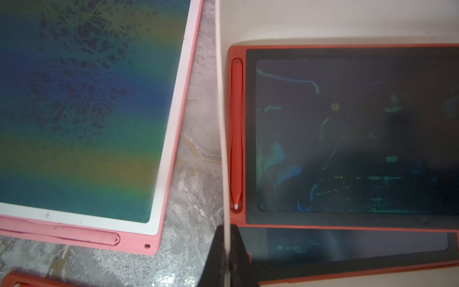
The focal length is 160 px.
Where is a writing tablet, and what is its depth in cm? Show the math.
Position in the image: (348, 122)
Endpoints: (343, 46), (343, 227)
Apparent span = 227 - 46 = 181 px
Physical span ≈ 14.8 cm
Distance from the camera = focal length * physical span / apparent span = 160 * 14.8 / 181 = 13.1 cm
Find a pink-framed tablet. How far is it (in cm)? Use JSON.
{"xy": [96, 65], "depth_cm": 14.7}
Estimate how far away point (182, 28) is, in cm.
15.6
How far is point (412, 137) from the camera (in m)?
0.141
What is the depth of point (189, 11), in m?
0.158
